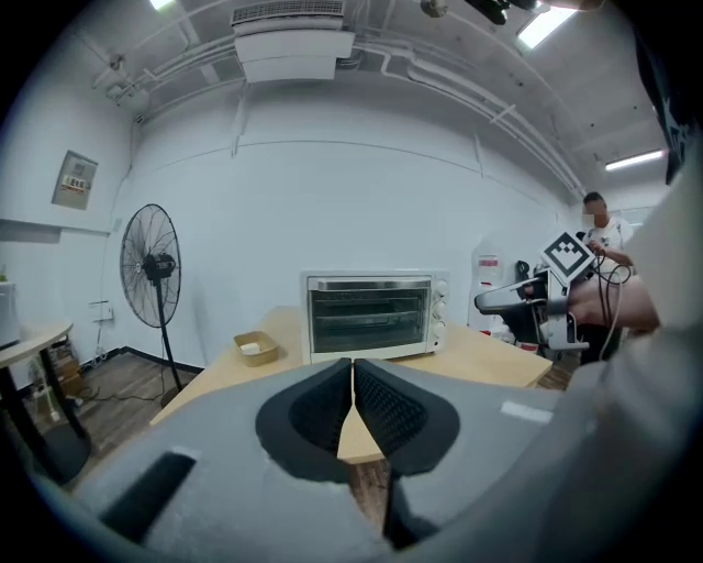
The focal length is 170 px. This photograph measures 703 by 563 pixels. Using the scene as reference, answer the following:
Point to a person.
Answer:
(599, 225)

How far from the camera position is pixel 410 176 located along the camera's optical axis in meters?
1.340

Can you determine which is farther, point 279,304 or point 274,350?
point 279,304

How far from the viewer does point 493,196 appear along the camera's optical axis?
151.5cm

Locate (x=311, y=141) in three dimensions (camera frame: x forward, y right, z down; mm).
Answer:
(1197, -350, -1214)

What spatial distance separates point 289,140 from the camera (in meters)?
1.169

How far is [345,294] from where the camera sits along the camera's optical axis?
42.4 cm

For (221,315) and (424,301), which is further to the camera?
(221,315)

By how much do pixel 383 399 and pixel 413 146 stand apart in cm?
197.1

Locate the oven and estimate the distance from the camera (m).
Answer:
[376,315], 0.450 m

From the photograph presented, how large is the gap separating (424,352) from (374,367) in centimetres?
44.7

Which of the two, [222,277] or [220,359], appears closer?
[220,359]

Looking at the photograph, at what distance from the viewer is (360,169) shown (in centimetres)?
126.6

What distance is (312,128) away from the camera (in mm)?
1191

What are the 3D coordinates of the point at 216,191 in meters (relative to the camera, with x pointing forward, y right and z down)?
(1.085, -1.139, -0.738)

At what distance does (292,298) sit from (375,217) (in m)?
0.917

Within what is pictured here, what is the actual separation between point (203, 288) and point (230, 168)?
1.052 metres

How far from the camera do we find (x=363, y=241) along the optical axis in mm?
1287

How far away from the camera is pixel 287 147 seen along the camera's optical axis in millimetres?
1166
